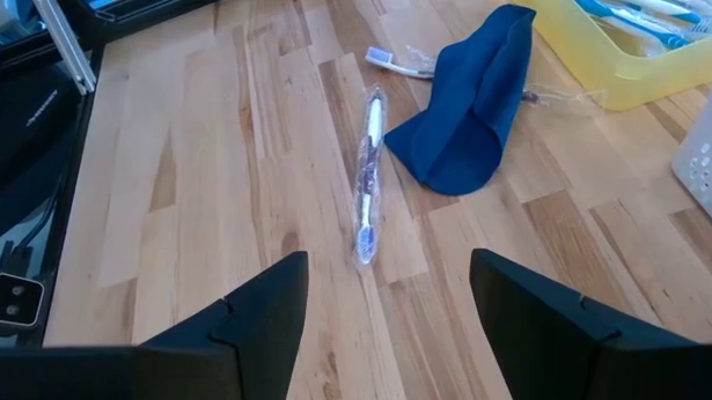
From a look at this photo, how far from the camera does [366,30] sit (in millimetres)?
456

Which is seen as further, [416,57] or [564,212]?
[416,57]

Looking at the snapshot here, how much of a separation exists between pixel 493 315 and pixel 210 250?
0.316 m

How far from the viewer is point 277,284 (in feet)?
0.261

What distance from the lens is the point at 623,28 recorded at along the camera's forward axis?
0.331m

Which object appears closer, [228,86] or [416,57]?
[416,57]

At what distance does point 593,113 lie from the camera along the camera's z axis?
0.328 metres

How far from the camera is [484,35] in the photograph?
1.141 ft

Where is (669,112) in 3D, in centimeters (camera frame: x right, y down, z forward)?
(26.6, -7.4, 31.1)

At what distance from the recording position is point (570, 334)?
0.063 meters

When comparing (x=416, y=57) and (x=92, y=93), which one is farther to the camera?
(x=92, y=93)

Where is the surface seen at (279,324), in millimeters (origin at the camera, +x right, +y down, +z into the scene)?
(-16, 26, 78)

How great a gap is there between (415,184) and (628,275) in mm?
173

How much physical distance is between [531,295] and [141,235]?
0.401m

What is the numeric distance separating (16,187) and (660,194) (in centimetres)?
131.6

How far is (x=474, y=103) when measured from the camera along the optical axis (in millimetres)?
335

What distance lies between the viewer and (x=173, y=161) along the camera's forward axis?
0.425m

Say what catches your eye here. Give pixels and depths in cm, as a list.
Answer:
- blue pouch [469, 101]: 33.4 cm
